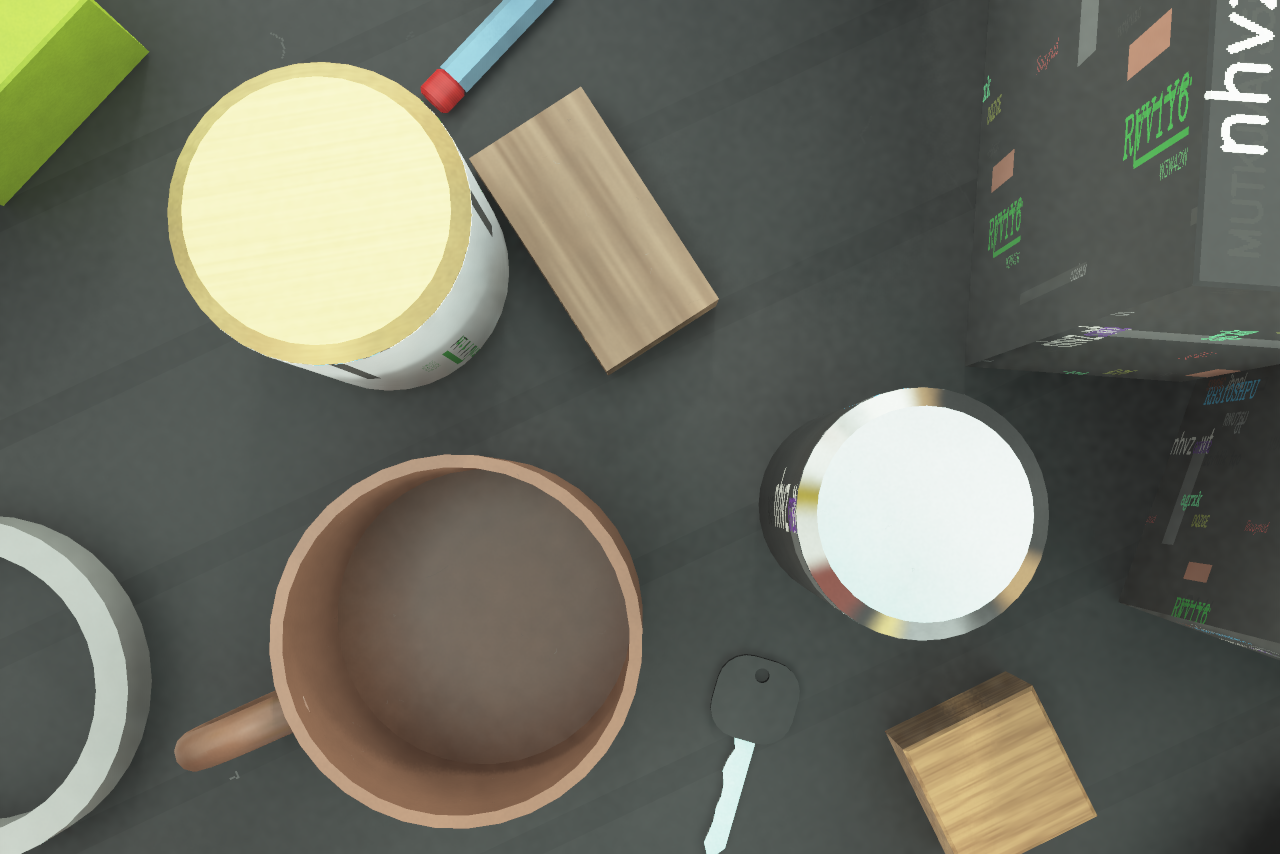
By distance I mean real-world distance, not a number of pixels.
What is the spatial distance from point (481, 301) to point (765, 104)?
0.11m

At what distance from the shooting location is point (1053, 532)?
521 mm

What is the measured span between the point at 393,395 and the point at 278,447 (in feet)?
0.12

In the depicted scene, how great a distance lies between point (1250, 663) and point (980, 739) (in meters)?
0.09

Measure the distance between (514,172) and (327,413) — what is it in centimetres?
8.6

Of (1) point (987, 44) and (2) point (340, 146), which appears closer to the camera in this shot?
(2) point (340, 146)

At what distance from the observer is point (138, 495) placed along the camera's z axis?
52.1cm

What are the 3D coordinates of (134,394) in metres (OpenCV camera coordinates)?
(-0.141, -0.009, 0.522)

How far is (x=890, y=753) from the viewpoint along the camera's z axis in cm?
51.9

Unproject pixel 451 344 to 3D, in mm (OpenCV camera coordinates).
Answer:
(-47, -21, 465)

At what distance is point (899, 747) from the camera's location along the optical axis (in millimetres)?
491

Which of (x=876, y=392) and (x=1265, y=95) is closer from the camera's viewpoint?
(x=1265, y=95)

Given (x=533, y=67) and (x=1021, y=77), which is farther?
(x=533, y=67)

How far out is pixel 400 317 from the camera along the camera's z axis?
15.77 inches

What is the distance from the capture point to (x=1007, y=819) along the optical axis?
0.48 m

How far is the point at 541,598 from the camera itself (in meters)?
0.52

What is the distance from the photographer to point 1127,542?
20.49 inches
